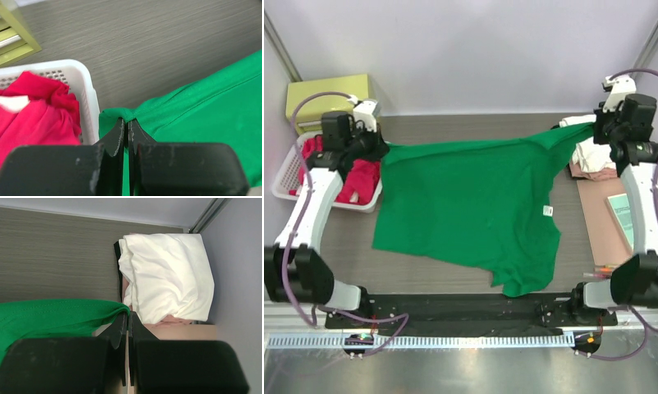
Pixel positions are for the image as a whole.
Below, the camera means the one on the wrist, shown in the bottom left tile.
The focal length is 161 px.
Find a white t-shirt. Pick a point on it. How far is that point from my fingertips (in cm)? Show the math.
Where the fingertips would meet: at (128, 315), depth ≈ 14.9 cm
White t-shirt: at (167, 276), depth ≈ 38.4 cm
Ahead = object depth - fingertip depth = 38.4 - 14.9 = 23.5 cm
Right of the fingertips ≈ 8.9 cm
Down from the fingertips ≈ -6.6 cm
Total distance = √(ahead² + right² + down²) = √(23.5² + 8.9² + (-6.6)²) = 26.0 cm
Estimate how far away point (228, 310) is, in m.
0.395
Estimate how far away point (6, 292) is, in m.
0.415
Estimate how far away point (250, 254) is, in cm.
34.2
